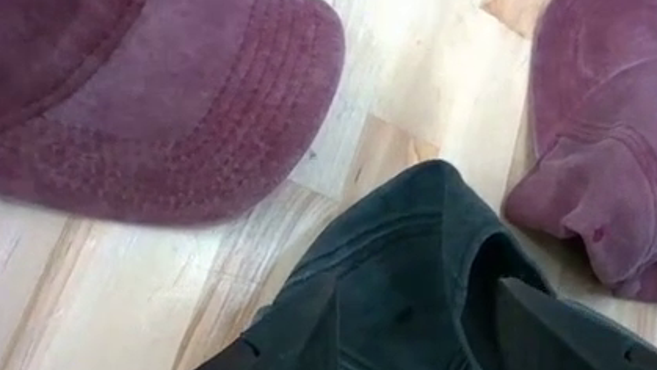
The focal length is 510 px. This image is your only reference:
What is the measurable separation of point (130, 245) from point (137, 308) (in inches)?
0.98

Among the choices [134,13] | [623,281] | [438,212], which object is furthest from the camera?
[623,281]

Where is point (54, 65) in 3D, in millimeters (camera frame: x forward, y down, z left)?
(167, -37, 84)

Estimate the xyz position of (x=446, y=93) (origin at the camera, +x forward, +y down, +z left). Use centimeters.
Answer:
(27.3, -5.0, -6.4)

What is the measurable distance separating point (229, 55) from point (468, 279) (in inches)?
4.68

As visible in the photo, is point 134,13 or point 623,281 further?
point 623,281

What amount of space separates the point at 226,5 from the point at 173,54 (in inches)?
1.10

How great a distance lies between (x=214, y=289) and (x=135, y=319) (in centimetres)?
3.1

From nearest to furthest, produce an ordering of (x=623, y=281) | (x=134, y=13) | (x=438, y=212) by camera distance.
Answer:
(x=134, y=13), (x=438, y=212), (x=623, y=281)

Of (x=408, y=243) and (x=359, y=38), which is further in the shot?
(x=359, y=38)

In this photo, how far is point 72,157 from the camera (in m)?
0.18

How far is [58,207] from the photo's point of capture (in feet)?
0.66

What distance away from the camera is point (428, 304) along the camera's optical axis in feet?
0.74

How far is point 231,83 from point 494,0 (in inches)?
7.40

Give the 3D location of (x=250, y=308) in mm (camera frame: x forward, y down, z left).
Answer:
(218, 53, 33)

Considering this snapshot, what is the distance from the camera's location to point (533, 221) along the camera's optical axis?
0.825 ft

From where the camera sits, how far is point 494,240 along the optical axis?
6.90 inches

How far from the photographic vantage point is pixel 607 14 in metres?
0.30

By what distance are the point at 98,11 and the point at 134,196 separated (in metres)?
0.07

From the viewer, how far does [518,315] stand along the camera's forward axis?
88 mm

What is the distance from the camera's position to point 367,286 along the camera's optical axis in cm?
21.1

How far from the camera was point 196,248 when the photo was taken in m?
0.22

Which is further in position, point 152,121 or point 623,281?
point 623,281
